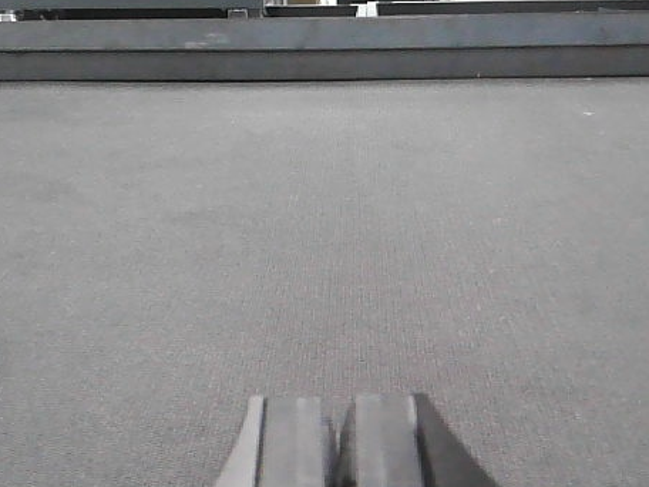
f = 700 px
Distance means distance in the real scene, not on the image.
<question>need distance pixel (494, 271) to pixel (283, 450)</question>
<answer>39.1 centimetres.</answer>
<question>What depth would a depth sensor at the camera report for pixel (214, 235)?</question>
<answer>52.8 centimetres.</answer>
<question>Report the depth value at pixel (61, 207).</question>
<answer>58.9 centimetres.</answer>
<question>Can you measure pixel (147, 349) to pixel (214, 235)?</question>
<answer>15.1 centimetres.</answer>
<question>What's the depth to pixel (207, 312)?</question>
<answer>42.8 centimetres.</answer>
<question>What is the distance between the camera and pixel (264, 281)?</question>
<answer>46.1 centimetres.</answer>
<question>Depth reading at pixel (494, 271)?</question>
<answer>46.8 centimetres.</answer>
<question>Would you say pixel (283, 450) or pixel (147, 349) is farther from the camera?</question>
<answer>Pixel (147, 349).</answer>
